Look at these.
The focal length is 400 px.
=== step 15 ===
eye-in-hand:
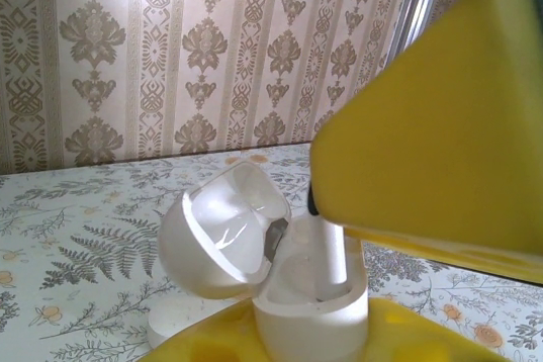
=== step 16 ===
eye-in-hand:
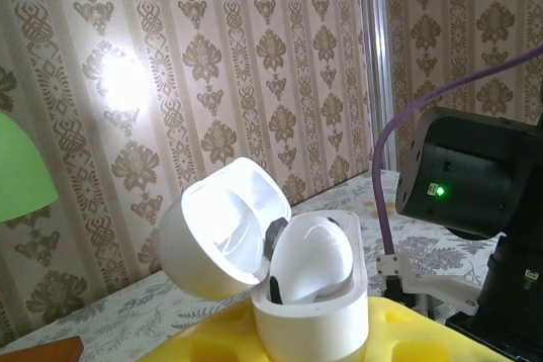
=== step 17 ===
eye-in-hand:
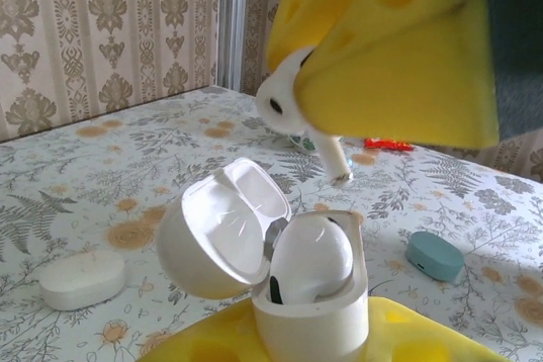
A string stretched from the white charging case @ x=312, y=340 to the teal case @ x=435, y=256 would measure 35.6 cm.
